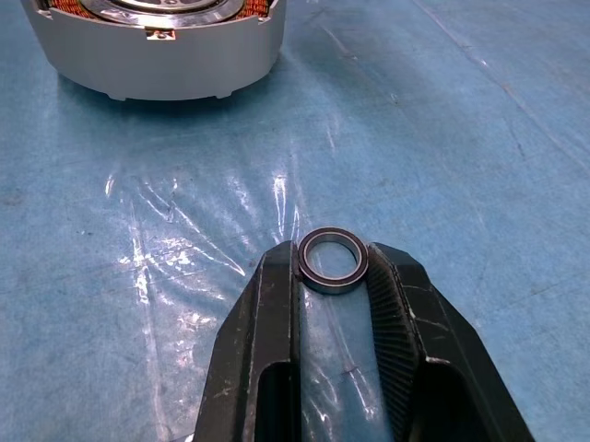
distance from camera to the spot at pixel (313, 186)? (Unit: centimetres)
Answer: 12.6 cm
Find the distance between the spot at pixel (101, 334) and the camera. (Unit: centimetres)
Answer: 9.1 cm
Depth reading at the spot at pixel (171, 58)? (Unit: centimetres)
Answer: 11.7 cm
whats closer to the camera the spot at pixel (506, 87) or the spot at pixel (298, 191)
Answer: the spot at pixel (298, 191)
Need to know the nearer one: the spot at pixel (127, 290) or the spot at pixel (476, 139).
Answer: the spot at pixel (127, 290)
